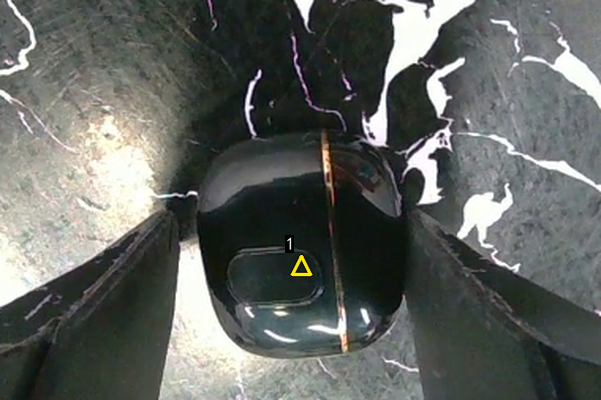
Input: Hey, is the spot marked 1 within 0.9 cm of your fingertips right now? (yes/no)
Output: No
